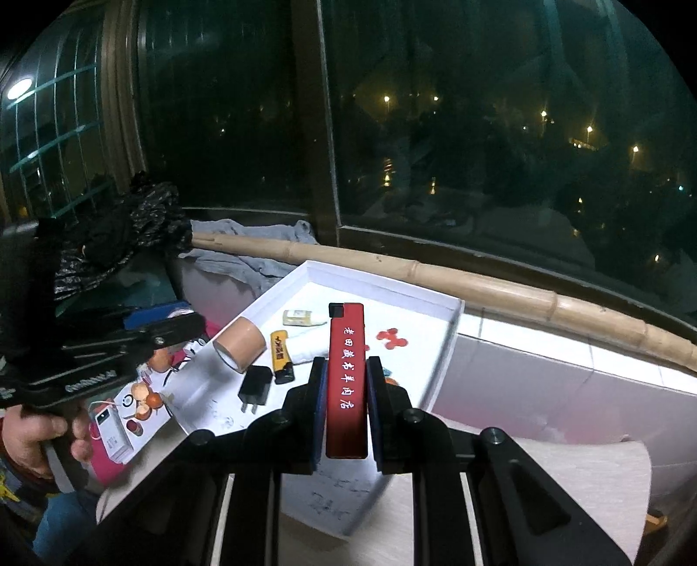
camera range to the spot at <337, 286> ... 42.1 centimeters
camera range to the spot at <234, 170> ... 57.2 centimeters
the spot at <309, 359>/the spot at <189, 233> closer to camera ... the spot at <309, 359>
more distant of the spot at <192, 259> / the spot at <369, 320> ... the spot at <192, 259>
